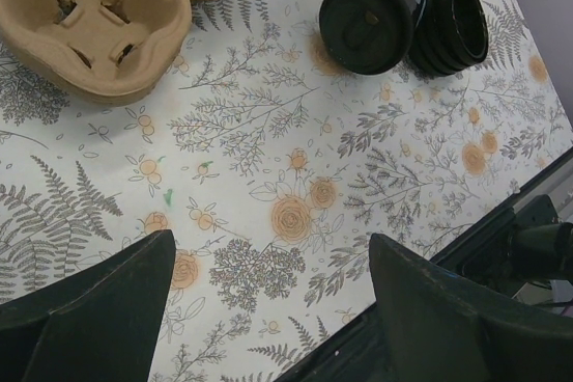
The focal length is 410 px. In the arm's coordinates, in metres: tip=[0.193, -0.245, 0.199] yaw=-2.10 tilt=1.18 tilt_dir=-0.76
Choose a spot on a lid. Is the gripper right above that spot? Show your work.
Lid: at (366, 23)
Where the gripper would land: (159, 268)
Error right in the image ≈ 0.152 m
Error up in the image ≈ 0.216 m
Image right, in the arm's axes = (cos(yaw), sin(yaw)) = (cos(-2.10), sin(-2.10)) = (-0.505, -0.863)
Image up, in the arm's axes = (-sin(yaw), cos(yaw)) = (0.863, -0.505)
Move = error right × image right + error up × image up = 0.152 × (-0.505, -0.863) + 0.216 × (0.863, -0.505) = (0.110, -0.240) m
Goal = tip + move = (0.193, -0.245) + (0.110, -0.240) = (0.303, -0.485) m
Length of the move = √(0.110² + (-0.240)²) = 0.264 m
Lined up (within 0.02 m)? 0.264 ≥ 0.02, so no
